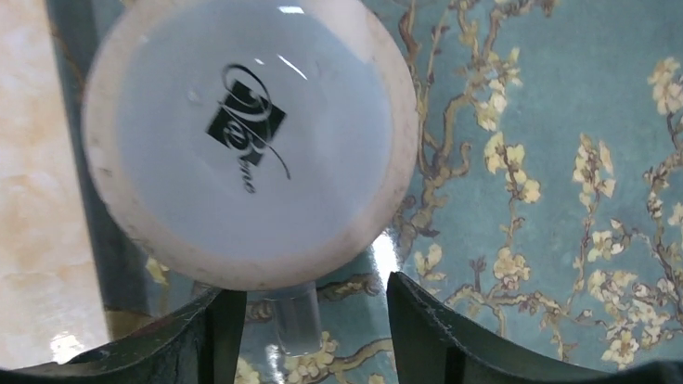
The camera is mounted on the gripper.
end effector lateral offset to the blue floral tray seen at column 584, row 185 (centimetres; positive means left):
-12.4
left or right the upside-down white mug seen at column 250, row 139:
left
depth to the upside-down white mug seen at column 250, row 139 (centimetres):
8.7
